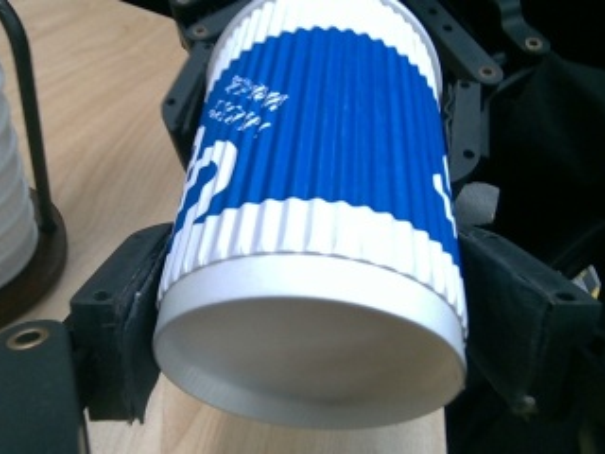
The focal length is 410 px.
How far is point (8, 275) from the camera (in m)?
0.20
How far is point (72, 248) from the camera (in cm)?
23.6
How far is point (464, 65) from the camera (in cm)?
13.2
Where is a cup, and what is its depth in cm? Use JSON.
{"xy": [312, 326], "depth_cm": 6.1}
